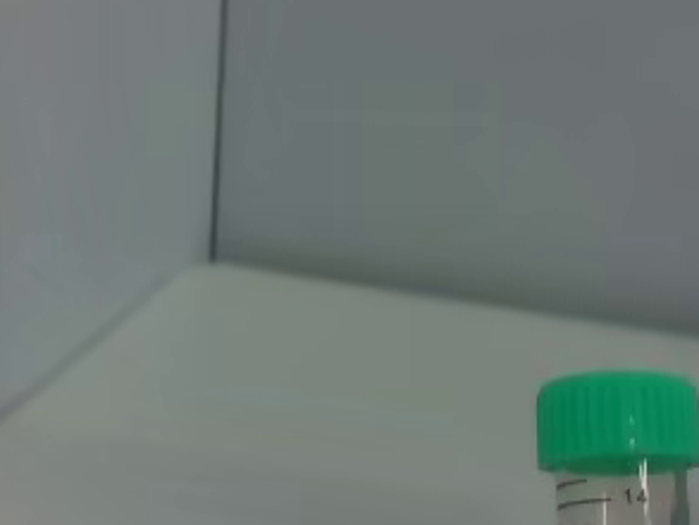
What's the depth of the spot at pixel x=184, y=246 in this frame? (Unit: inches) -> 32.6
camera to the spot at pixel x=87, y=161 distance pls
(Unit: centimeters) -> 67.9
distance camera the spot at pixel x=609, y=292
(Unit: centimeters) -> 82.5
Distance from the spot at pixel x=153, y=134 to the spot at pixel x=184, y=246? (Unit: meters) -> 0.094
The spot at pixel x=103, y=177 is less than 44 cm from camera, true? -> no
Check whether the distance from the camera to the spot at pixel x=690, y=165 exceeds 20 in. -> yes
